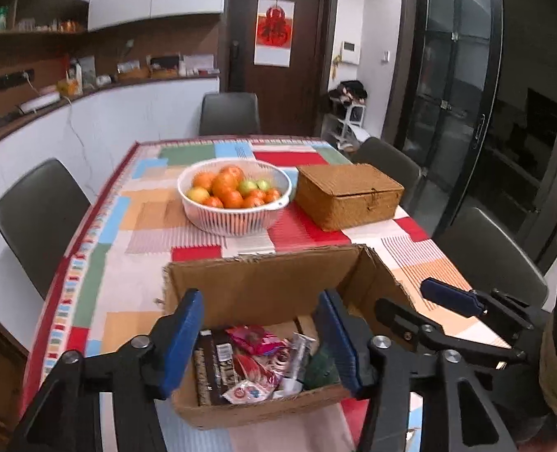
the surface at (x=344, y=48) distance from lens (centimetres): 183.4
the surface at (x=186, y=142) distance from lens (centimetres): 98.1
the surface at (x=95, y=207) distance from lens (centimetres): 54.4
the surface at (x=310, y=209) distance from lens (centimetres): 59.2
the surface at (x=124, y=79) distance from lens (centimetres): 143.1
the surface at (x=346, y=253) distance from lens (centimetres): 29.3
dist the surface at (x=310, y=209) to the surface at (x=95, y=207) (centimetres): 55.9
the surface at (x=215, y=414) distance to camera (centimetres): 14.2
